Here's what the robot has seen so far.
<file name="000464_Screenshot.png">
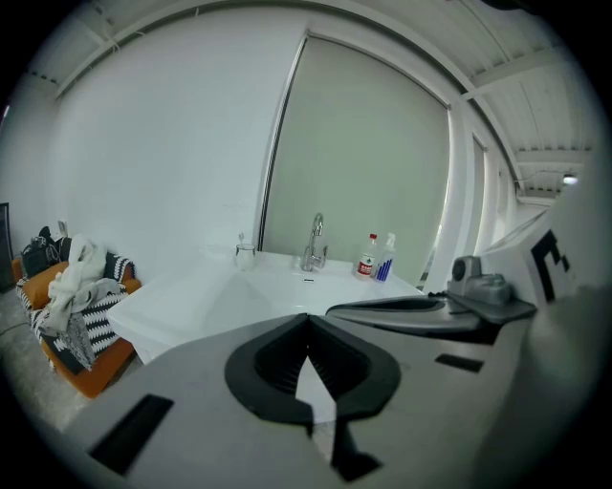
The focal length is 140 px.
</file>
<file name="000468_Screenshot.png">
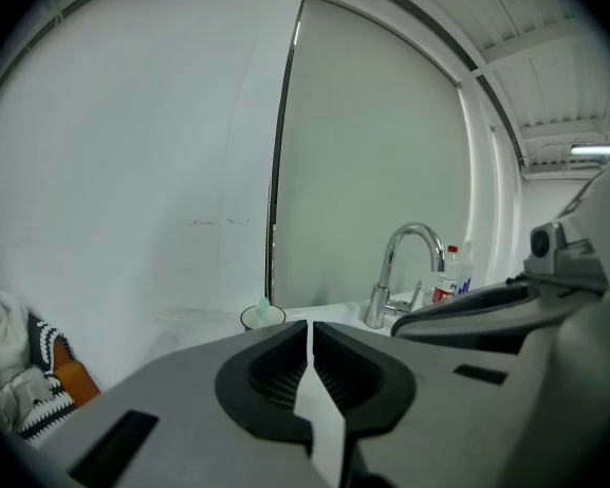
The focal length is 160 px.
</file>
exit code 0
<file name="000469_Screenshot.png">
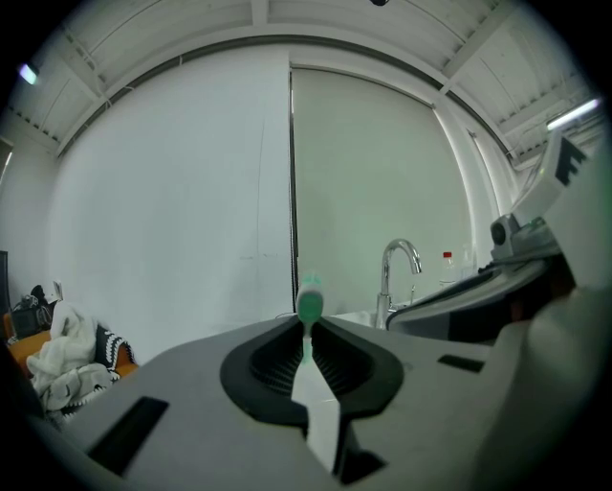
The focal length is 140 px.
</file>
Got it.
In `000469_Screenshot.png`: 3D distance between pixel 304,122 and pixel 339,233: 0.65 meters
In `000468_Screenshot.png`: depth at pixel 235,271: 0.30 meters
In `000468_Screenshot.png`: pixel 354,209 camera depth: 0.55 meters
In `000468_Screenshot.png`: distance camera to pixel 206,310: 0.30 meters
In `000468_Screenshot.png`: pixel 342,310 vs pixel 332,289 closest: Pixel 342,310
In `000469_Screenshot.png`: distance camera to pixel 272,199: 0.42 meters
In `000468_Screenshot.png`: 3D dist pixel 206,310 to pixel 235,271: 0.11 meters
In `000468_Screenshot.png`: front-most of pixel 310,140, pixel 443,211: Pixel 310,140
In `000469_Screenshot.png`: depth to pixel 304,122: 0.66 meters
